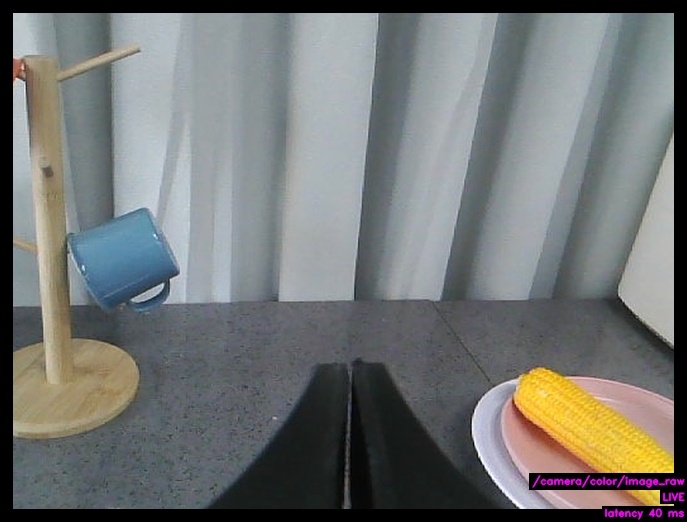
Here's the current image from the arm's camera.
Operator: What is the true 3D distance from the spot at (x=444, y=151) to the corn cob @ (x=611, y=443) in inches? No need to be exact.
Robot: 14in
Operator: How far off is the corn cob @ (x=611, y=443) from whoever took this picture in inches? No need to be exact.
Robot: 20in
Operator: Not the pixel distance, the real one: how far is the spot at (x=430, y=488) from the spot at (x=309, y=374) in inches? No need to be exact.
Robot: 22in
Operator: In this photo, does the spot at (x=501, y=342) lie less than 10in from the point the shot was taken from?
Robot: no
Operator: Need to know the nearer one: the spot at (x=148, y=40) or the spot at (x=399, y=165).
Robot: the spot at (x=148, y=40)
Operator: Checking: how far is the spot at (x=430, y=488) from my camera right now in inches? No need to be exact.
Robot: 3in
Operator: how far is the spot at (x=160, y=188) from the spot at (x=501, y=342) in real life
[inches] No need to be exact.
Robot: 17in
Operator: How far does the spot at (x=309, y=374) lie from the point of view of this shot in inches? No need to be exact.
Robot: 25in
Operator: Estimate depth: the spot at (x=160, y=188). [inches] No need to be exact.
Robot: 26in
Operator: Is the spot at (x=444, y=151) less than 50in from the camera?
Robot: yes
